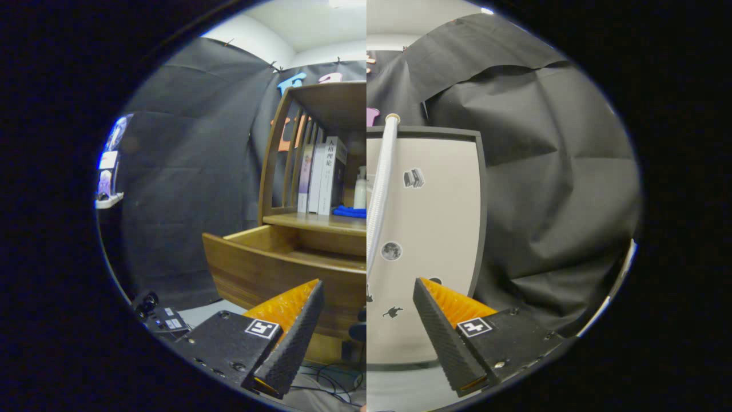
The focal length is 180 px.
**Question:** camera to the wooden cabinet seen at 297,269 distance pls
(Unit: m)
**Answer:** About 0.161m.

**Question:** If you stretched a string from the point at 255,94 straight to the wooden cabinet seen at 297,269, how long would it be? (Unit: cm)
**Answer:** About 151.3cm.

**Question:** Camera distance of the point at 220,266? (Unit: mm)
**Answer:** About 174mm.

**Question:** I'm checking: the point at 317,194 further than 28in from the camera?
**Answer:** Nope.

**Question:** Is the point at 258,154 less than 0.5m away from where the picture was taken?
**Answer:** Nope.

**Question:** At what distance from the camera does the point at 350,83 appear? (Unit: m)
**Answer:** About 0.355m.

